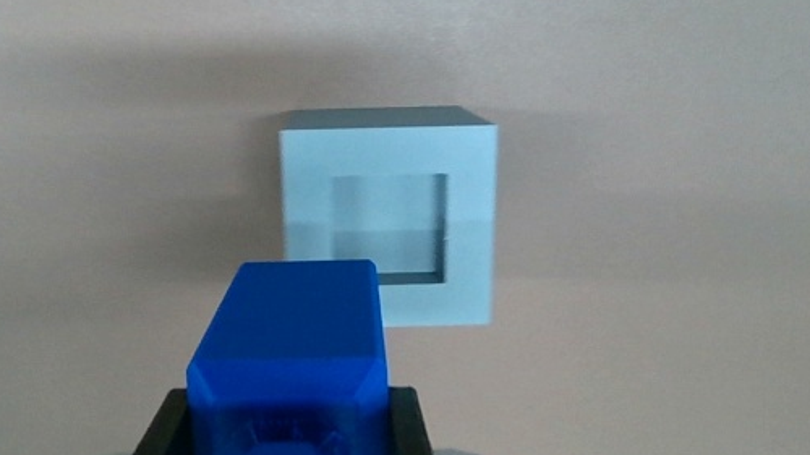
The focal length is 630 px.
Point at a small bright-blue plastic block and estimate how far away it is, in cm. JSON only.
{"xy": [287, 369], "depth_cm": 14.2}
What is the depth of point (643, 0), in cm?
32.9
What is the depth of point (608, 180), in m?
0.35
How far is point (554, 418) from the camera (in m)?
0.38
